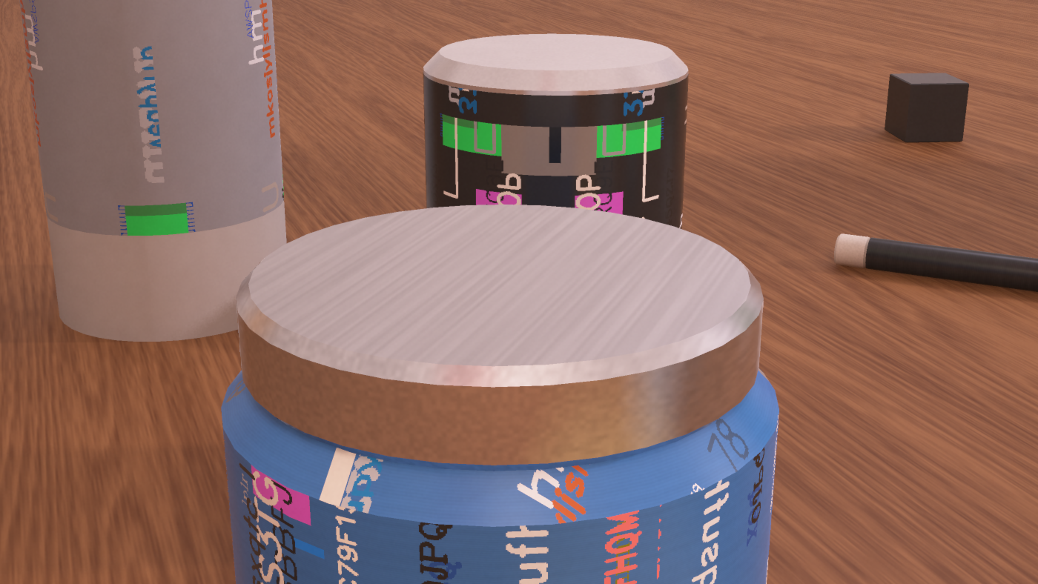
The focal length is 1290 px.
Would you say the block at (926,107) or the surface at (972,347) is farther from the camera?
the block at (926,107)
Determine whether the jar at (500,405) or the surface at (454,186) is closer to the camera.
the jar at (500,405)
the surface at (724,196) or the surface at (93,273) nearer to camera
the surface at (93,273)
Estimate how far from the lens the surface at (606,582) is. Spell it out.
seventeen centimetres
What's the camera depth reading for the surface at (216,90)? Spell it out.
forty-five centimetres
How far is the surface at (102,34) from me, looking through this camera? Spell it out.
forty-three centimetres
